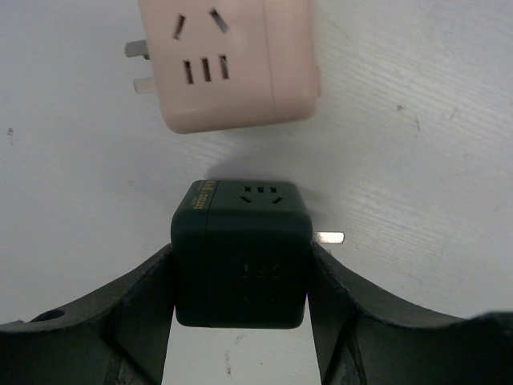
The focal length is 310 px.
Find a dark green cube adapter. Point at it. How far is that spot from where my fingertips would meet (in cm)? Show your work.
Where the fingertips would meet: at (244, 246), depth ≈ 14.8 cm
Dark green cube adapter: at (243, 234), depth ≈ 12.2 cm
Ahead = object depth - fingertip depth = 12.2 - 14.8 = -2.6 cm
Right of the fingertips ≈ 0.1 cm
Down from the fingertips ≈ -0.9 cm
Total distance = √(ahead² + right² + down²) = √((-2.6)² + 0.1² + (-0.9)²) = 2.8 cm
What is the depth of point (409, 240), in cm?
17.6
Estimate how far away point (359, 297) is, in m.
0.082
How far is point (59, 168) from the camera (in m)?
0.190
